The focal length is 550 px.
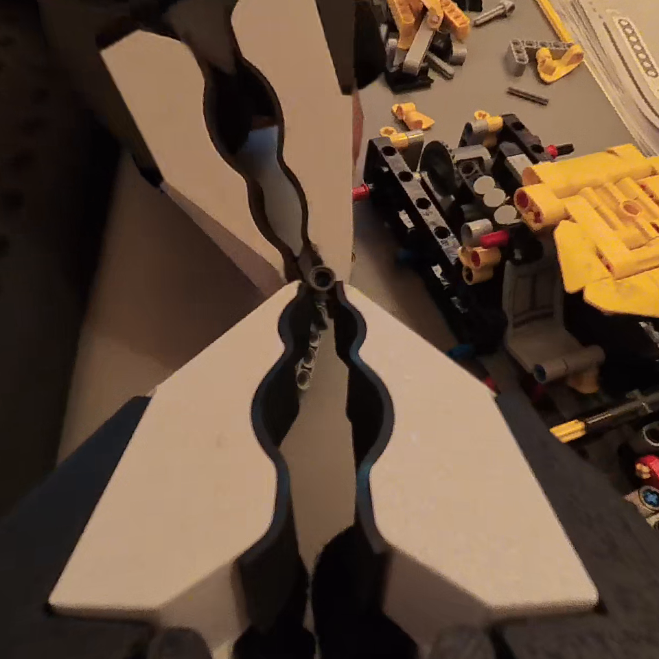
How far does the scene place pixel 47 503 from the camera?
75 millimetres

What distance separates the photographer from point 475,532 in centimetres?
7.1

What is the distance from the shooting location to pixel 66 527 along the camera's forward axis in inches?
2.83

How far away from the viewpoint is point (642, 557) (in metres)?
0.068

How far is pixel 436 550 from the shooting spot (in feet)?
0.224
